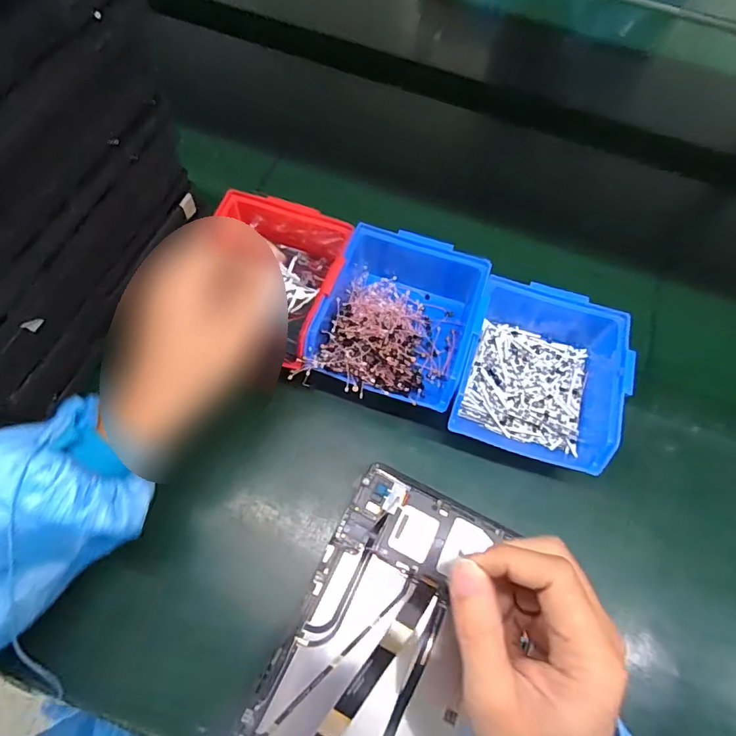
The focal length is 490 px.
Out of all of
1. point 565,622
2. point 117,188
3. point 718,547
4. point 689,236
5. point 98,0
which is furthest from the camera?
point 689,236

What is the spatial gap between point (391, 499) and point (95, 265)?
28.2 cm

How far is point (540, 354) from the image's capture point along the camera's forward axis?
1.462 ft

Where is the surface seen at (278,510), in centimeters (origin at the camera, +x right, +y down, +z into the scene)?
(-7.1, 11.3, 38.7)

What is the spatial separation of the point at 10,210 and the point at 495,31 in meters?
1.188

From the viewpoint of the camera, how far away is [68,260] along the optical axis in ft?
1.097

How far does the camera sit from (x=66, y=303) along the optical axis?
347 mm

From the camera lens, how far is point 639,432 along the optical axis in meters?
0.425

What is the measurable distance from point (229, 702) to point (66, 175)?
365mm

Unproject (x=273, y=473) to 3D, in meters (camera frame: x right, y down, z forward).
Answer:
(-0.077, 0.086, 0.397)

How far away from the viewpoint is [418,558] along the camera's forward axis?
13.94 inches

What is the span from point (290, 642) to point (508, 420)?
239 mm

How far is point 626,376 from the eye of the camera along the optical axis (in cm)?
37.8

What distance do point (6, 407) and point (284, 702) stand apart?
0.895 feet

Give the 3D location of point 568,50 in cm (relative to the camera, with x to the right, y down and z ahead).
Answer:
(50.3, -79.5, 122.3)

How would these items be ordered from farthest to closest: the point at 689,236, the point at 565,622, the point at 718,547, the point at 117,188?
the point at 689,236 > the point at 718,547 > the point at 117,188 > the point at 565,622

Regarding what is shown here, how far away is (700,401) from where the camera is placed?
1.480ft

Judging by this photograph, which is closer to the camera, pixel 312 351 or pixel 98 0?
pixel 98 0

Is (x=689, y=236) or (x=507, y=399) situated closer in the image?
(x=507, y=399)

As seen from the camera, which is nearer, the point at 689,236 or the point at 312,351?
the point at 312,351

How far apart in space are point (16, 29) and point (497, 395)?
39.2 centimetres

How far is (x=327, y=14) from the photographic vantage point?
1.020 metres

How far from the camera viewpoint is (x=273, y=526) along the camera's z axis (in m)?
0.383
